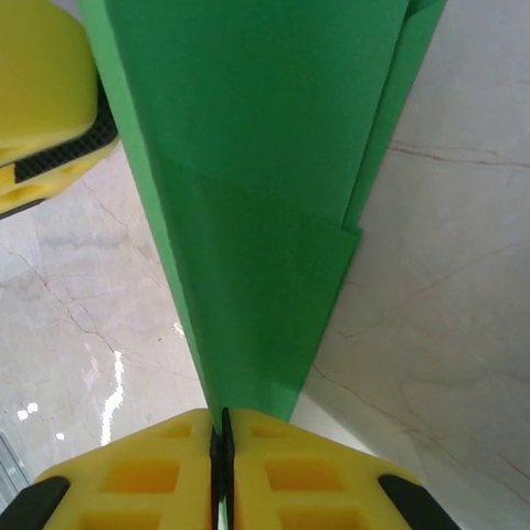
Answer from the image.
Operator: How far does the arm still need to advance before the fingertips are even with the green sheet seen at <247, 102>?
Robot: Roughly 0.6 centimetres ahead of the tips.
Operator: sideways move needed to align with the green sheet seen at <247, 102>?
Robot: Maybe 0.4 centimetres right.
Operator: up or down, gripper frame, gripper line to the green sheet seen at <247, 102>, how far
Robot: Target offset 6.5 centimetres up.
